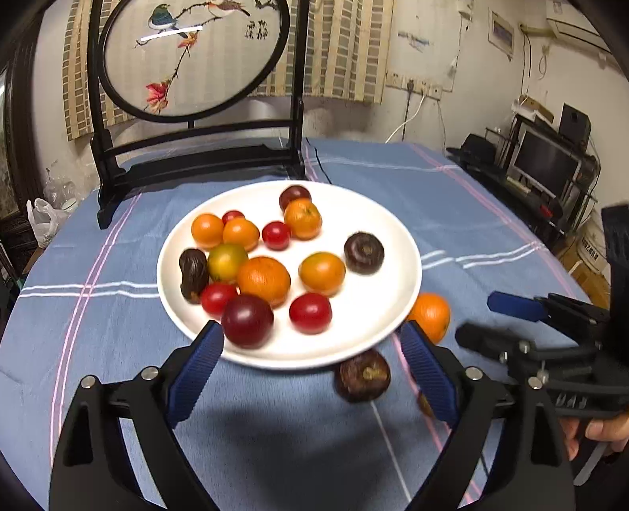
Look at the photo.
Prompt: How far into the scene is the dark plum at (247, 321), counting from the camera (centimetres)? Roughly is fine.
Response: The dark plum at (247, 321) is at a depth of 15 centimeters.

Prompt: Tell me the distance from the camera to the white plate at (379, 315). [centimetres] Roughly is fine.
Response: The scene depth at the white plate at (379, 315) is 19 centimeters.

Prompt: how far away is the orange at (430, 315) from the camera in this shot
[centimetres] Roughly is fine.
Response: From the lens, the orange at (430, 315) is about 17 centimeters away.

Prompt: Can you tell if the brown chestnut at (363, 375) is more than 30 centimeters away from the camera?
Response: No.

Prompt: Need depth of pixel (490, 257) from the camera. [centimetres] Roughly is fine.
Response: Seen from the camera, pixel (490, 257) lies at a depth of 29 centimeters.

